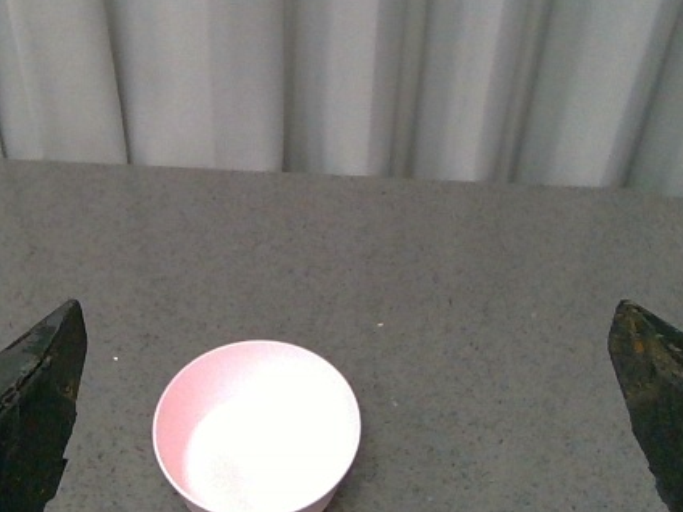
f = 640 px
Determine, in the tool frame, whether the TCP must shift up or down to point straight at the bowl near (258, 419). Down
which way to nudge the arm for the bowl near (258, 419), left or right left
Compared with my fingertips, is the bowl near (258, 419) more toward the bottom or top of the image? Bottom
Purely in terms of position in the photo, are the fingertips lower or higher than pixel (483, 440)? Higher
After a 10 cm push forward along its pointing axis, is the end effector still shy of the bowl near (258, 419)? Yes
